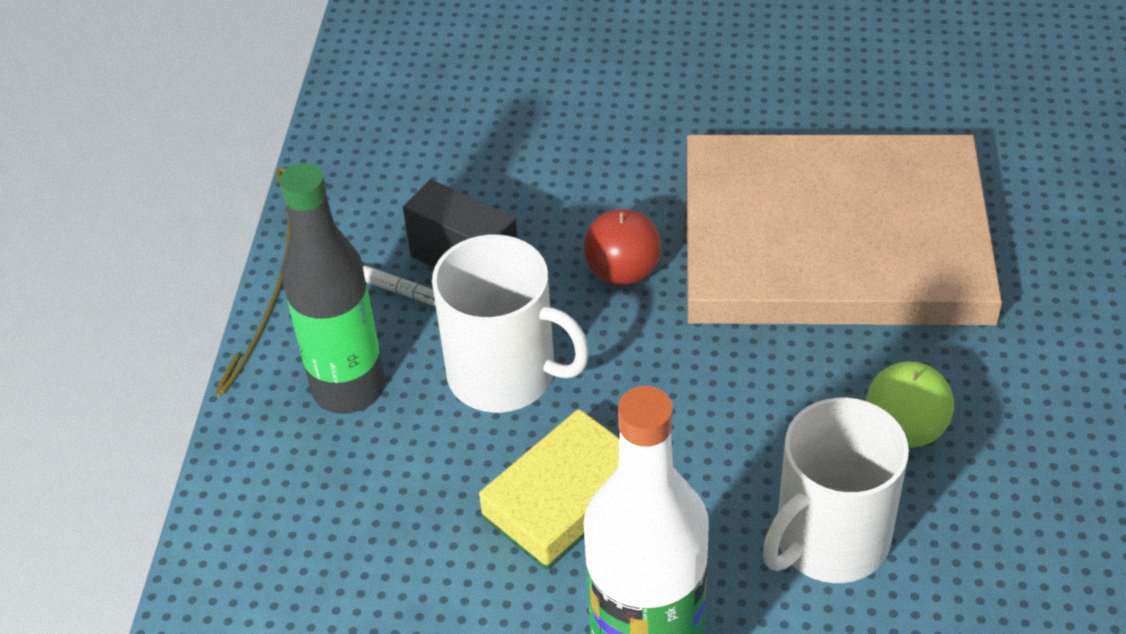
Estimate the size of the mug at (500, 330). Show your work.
Real size ≈ 13.7 cm
Edges: (454, 246), (537, 398)
Size in pixels = √((537 - 454)² + (398 - 246)²) = 173 px
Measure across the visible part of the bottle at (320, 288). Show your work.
Real size ≈ 5.8 cm
Edges: (287, 297), (365, 278)
Size in pixels = √((365 - 287)² + (297 - 278)²) = 80 px
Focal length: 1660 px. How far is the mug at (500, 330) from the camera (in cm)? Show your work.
Depth = focal length · real size / size in pixels = 1660 · 13.7 / 173 = 131.5 cm
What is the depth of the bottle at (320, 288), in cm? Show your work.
Depth = focal length · real size / size in pixels = 1660 · 5.8 / 80 = 120.3 cm
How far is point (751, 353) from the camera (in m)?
1.335
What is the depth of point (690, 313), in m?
1.348
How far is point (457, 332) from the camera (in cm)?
124.6
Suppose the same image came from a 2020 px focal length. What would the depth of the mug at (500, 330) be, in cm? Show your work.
Depth = focal length · real size / size in pixels = 2020 · 13.7 / 173 = 160.0 cm
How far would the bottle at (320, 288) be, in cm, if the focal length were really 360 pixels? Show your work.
Depth = focal length · real size / size in pixels = 360 · 5.8 / 80 = 26.1 cm
